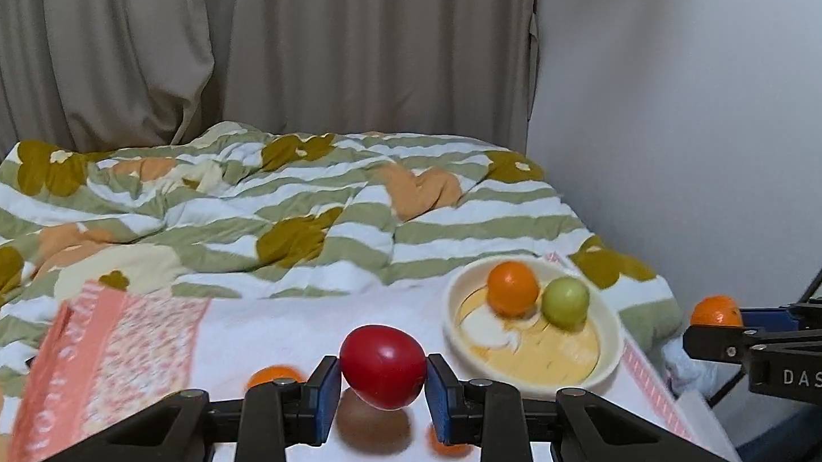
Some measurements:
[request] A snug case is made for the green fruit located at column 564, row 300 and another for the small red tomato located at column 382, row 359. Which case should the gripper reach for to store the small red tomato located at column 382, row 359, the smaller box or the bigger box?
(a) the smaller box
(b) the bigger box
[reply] a
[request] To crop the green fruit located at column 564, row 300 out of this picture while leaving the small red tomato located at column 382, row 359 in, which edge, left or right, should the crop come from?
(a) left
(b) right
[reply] b
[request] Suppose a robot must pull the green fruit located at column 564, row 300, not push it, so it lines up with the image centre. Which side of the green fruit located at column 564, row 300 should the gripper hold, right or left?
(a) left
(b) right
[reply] a
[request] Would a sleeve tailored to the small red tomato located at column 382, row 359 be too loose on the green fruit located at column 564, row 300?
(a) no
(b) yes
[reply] a
